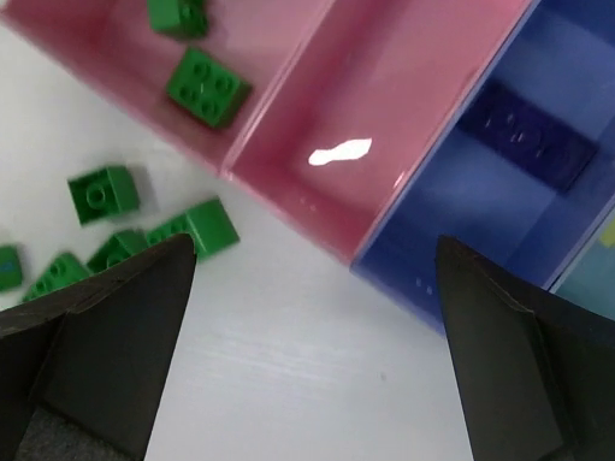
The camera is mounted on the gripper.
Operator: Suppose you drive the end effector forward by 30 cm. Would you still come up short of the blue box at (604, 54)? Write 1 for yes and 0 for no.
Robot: 0
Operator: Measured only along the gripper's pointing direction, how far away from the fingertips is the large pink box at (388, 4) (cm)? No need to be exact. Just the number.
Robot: 17
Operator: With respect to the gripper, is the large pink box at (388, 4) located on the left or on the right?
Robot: right
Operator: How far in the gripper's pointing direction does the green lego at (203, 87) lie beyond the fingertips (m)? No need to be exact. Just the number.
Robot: 0.14
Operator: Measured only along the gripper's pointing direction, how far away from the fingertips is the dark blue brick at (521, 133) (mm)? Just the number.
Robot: 105
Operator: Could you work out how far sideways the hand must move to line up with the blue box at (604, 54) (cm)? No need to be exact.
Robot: right 15
